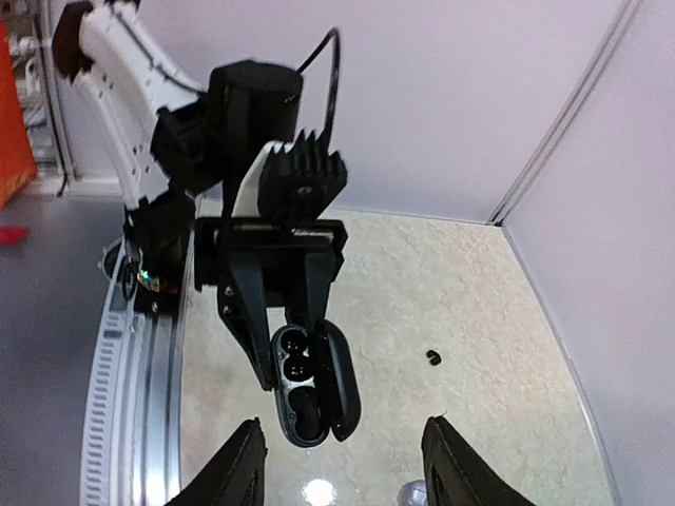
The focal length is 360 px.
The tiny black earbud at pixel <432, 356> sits 0.55 meters from the camera.
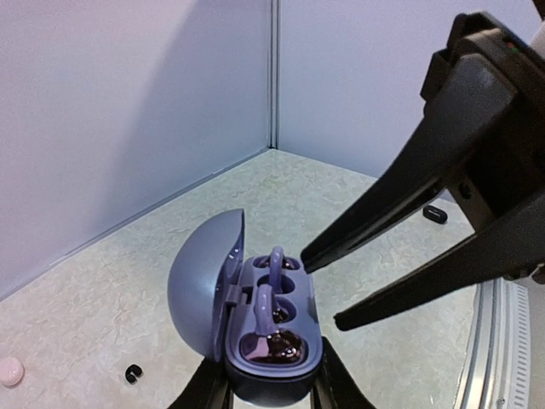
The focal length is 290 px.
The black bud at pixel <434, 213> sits 0.63 meters from the camera.
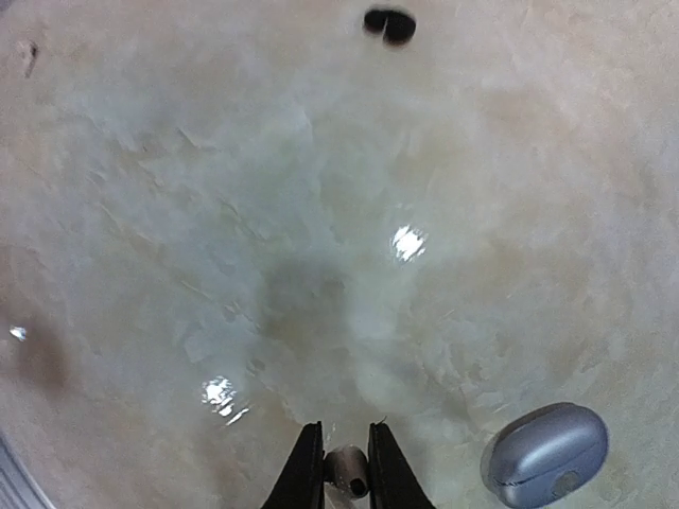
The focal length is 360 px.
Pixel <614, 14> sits 0.16 meters from the camera.
